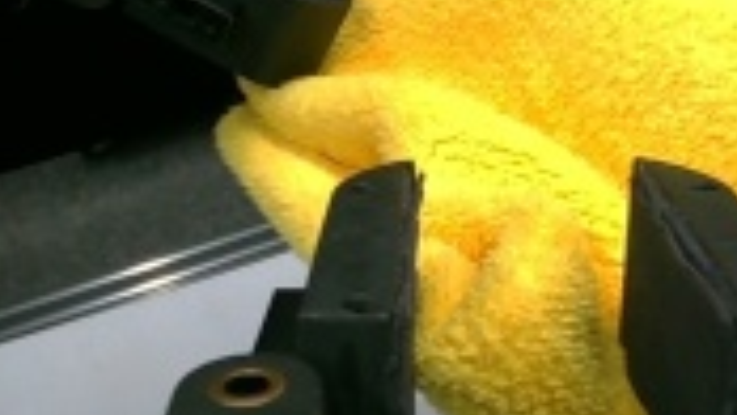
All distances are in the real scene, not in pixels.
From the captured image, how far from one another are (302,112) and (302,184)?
0.02 metres

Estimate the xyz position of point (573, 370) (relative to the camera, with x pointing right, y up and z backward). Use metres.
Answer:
(0.026, -0.021, -0.117)

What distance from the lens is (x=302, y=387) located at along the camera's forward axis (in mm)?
70

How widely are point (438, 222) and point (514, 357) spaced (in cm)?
3.1

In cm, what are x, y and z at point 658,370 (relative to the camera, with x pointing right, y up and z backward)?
(3.0, -1.7, -9.3)

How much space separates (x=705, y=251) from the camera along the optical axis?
84 mm

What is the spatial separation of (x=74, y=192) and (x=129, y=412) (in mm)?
1173

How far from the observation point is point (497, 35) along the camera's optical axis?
0.17 meters

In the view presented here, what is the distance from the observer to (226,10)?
0.580 ft

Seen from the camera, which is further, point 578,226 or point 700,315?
point 578,226

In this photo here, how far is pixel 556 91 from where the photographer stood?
0.522 ft

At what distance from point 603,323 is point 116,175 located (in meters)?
1.52

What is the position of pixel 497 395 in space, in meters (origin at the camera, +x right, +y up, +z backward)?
(0.018, -0.025, -0.124)

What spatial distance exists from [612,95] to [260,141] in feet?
0.24

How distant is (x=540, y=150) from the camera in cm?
15.3

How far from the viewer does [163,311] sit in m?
0.48

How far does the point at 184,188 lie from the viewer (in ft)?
5.08

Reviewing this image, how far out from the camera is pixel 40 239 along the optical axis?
1.46 meters

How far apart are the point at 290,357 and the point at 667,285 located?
39 millimetres
